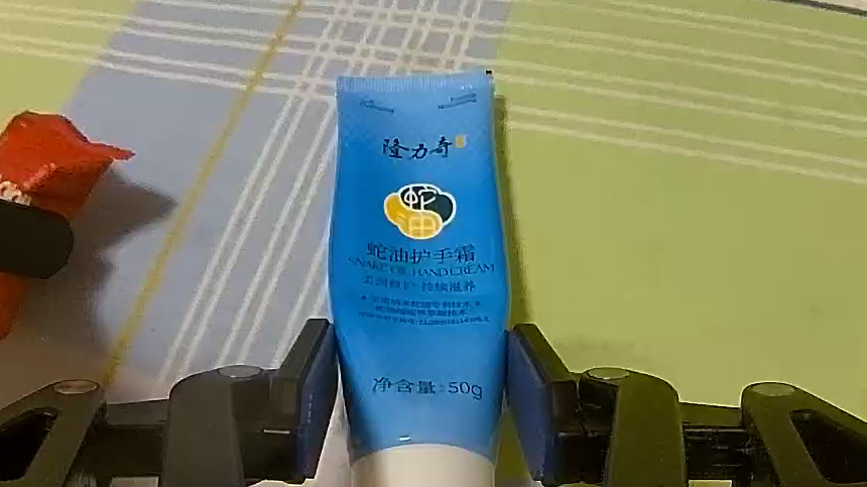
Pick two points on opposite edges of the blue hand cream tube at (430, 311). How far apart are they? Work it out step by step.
Physical size ≈ 3.3 cm
Edge pixels: (333, 315), (508, 308)
Apparent size = √((508 − 333)² + (315 − 308)²) = 175 px
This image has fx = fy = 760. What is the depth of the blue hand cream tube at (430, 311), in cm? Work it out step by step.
Distance from the camera = focal length × physical size / apparent size = 760 × 3.3 / 175 = 14.3 cm
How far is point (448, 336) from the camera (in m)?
0.135
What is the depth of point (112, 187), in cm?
24.7
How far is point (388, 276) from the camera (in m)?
0.143
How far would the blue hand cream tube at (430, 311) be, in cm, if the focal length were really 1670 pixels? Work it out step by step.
Distance from the camera = focal length × physical size / apparent size = 1670 × 3.3 / 175 = 31.5 cm
